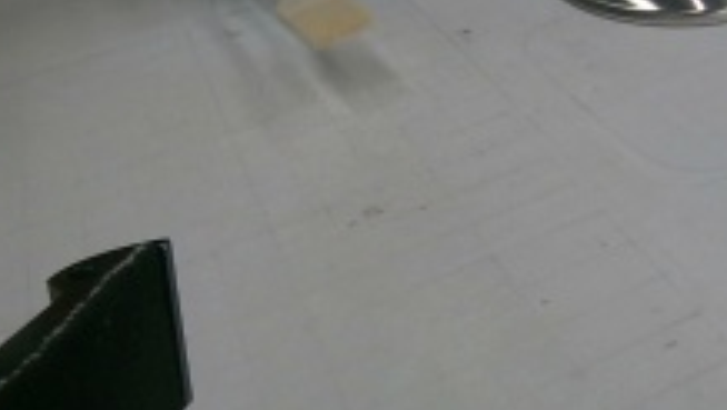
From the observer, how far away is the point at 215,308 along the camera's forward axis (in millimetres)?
273

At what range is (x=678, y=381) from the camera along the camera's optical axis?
0.212 meters

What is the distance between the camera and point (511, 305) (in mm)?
247

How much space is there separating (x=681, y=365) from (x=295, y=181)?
0.580 ft

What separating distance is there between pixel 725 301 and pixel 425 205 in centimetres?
12.0

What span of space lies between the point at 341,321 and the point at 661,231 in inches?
4.81

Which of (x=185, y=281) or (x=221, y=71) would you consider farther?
(x=221, y=71)

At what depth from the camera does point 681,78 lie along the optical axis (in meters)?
0.328

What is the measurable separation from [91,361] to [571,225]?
22.4 centimetres

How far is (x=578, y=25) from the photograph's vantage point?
0.378 meters

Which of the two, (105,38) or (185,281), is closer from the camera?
(185,281)

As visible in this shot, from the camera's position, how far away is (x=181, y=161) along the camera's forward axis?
0.347 meters

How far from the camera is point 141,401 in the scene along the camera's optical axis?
0.269 feet

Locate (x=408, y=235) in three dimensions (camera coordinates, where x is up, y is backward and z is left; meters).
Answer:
(-0.012, -0.283, -0.018)

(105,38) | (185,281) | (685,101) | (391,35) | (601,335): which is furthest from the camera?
(105,38)

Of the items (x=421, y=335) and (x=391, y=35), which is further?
(x=391, y=35)

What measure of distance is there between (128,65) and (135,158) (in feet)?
0.308

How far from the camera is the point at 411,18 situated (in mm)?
414

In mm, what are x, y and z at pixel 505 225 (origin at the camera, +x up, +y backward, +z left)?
(-8, -277, -55)

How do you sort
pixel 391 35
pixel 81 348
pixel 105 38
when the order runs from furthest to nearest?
1. pixel 105 38
2. pixel 391 35
3. pixel 81 348

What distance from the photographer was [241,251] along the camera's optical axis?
29.3 centimetres

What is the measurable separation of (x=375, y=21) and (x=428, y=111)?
0.326 feet

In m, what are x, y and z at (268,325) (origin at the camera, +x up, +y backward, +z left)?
(-0.043, -0.261, 0.033)
